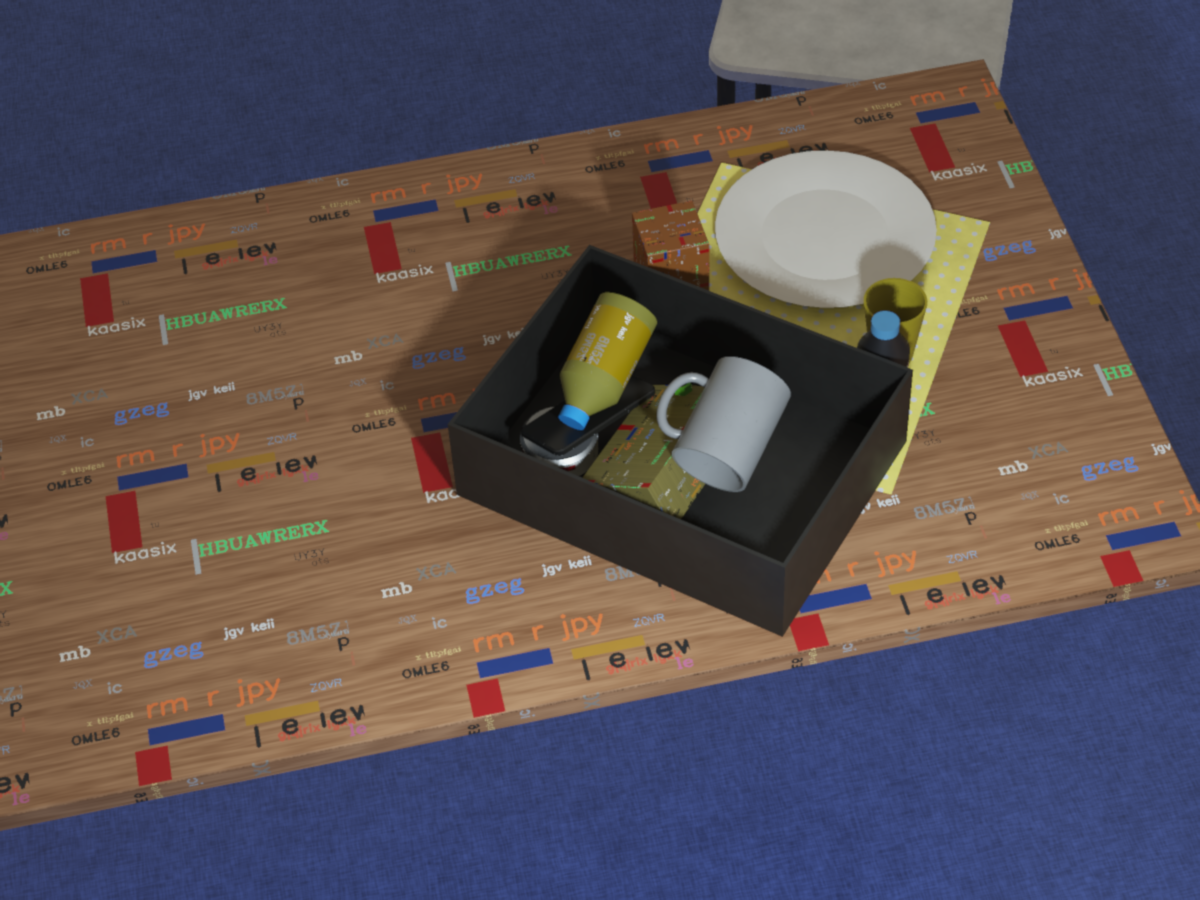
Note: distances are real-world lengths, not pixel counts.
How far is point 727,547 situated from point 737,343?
33.4cm

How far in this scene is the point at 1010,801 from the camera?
3.380m

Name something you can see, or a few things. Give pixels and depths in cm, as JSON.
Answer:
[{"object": "plate", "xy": [824, 227], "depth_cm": 291.5}, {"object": "bottle", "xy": [604, 357], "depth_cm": 261.0}]

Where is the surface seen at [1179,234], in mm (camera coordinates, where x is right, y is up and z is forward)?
(962, 358, 4061)

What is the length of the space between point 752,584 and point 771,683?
3.414 ft

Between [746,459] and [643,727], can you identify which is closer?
[746,459]

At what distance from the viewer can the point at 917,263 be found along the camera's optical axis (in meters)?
2.857

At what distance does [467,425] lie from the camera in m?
2.624

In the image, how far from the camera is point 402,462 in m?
2.716

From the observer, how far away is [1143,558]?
2593 mm

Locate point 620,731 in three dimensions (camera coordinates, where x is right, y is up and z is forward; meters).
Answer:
(0.029, -0.400, 3.477)

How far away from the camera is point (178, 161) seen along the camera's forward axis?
426.3cm

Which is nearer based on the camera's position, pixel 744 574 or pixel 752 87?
pixel 744 574

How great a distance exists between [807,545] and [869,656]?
1082mm

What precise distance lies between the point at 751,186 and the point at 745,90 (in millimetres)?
1412

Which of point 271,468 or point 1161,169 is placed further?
point 1161,169

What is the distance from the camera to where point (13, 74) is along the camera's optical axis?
4425mm

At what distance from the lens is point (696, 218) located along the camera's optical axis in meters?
2.758
